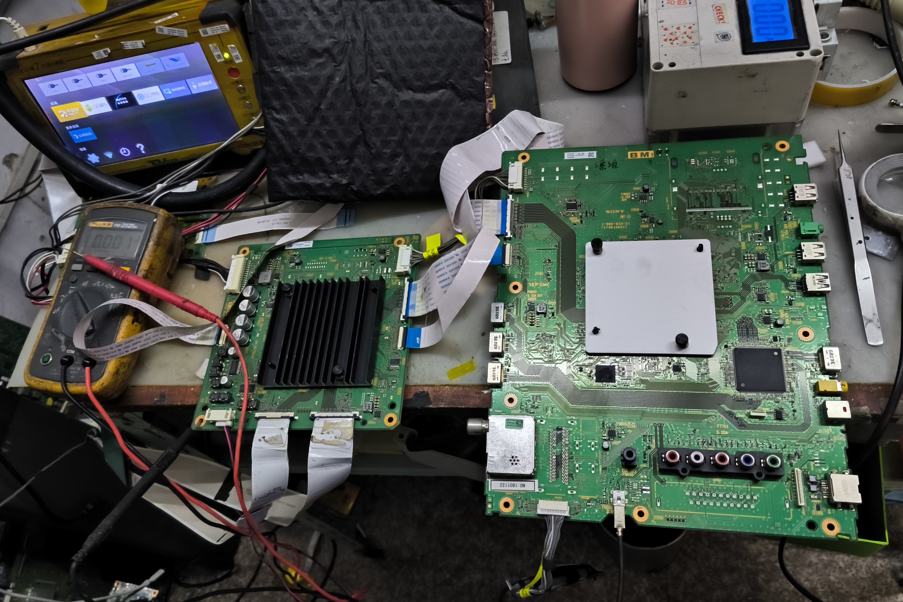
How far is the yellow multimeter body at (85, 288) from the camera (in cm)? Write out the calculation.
Edges: (138, 203), (58, 393)
Actual size ≈ 17.7 cm
Size in pixels = √((138 − 58)² + (393 − 203)²) = 206 px
Focal length ≈ 700 px
Depth = focal length × actual size ÷ size in pixels = 700 × 17.7 ÷ 206 = 60.1 cm
